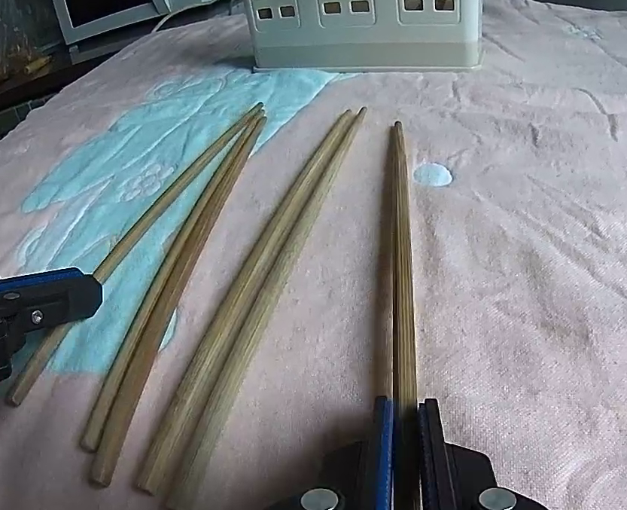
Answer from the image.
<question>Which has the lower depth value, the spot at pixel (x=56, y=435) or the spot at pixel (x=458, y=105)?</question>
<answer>The spot at pixel (x=56, y=435).</answer>
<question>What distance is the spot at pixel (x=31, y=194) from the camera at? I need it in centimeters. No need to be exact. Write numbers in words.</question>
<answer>Thirty-one centimetres.</answer>
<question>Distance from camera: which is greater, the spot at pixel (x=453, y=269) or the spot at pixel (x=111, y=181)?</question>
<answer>The spot at pixel (x=111, y=181).</answer>
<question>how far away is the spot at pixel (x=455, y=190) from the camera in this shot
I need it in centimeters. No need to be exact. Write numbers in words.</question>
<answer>Twenty-one centimetres.</answer>
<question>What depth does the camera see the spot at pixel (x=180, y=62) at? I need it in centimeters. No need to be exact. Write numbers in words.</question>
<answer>Forty-seven centimetres.</answer>
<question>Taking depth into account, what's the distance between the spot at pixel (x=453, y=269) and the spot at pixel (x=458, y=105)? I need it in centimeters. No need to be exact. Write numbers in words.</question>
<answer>Fourteen centimetres.</answer>
